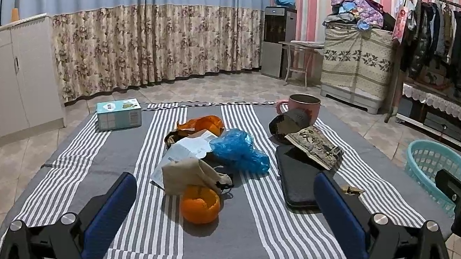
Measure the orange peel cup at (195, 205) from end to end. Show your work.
Real size: about 4.9 cm
Edge pixels: (179, 204), (221, 207)
Size in the image = sqrt((221 - 179)^2 + (207 - 204)^2) = 42 px
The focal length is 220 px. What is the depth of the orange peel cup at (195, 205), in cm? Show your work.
Depth = focal length * real size / size in the image = 220 * 4.9 / 42 = 25.7 cm
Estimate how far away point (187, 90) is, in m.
2.331
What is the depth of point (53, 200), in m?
0.234
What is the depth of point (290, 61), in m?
2.759
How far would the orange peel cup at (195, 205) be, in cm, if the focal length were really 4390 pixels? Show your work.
Depth = focal length * real size / size in the image = 4390 * 4.9 / 42 = 512.2 cm
